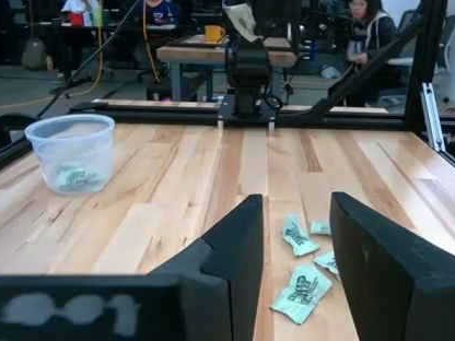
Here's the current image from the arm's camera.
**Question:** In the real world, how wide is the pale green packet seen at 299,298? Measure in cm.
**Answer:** ~2.9 cm

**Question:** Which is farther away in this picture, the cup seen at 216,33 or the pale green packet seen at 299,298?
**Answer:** the cup

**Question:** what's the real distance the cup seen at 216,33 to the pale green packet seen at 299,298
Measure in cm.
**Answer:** ~219.5 cm

